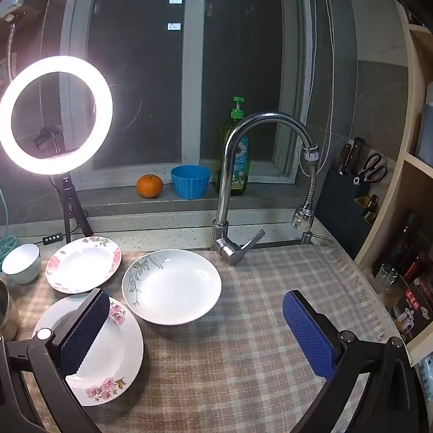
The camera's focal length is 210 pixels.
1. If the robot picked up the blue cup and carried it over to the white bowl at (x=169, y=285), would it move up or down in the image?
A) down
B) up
A) down
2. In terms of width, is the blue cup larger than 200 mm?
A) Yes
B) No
B) No
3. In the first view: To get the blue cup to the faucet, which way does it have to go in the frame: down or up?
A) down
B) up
A) down
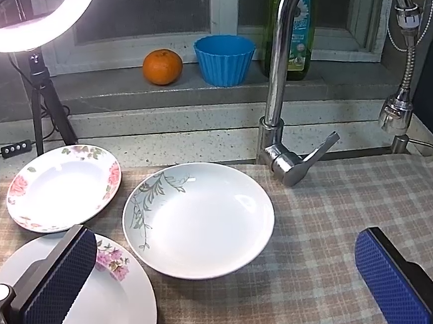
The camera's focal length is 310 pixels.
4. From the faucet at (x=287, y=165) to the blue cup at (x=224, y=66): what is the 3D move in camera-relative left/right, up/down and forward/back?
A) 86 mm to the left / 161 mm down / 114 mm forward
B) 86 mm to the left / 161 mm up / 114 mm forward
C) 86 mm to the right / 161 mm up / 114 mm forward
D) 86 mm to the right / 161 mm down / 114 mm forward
B) 86 mm to the left / 161 mm up / 114 mm forward
